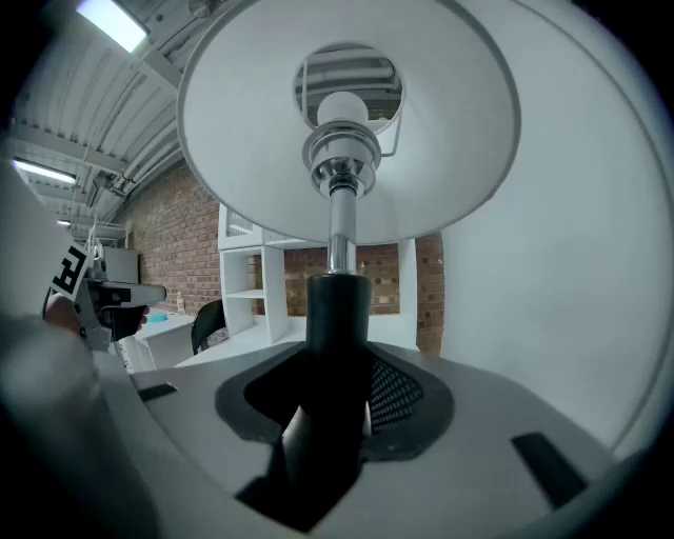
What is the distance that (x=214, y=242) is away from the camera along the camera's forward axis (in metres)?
1.081

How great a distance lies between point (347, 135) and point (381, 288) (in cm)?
91.3

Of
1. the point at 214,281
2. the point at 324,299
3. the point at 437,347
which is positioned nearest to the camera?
the point at 324,299

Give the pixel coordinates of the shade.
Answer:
[242, 137]

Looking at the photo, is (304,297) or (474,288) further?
(304,297)

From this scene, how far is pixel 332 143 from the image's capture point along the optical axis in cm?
10.1

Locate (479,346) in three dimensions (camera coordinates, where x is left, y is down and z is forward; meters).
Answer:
(-0.645, 0.357, 0.546)

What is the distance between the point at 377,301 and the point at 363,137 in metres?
0.929

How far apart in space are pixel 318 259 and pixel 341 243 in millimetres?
900

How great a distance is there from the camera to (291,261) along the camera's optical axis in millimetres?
1012

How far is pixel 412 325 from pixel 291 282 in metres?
0.752

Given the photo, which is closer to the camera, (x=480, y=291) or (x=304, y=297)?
(x=480, y=291)

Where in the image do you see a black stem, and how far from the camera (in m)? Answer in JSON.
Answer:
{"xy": [338, 315], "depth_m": 0.084}

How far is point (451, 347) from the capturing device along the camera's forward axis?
2.584 ft

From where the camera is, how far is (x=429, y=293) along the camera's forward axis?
913 millimetres

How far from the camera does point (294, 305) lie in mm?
1016

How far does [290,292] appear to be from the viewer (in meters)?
1.017

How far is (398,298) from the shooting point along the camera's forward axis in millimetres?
936

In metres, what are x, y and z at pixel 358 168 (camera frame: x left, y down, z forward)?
(-0.014, -0.072, 0.104)
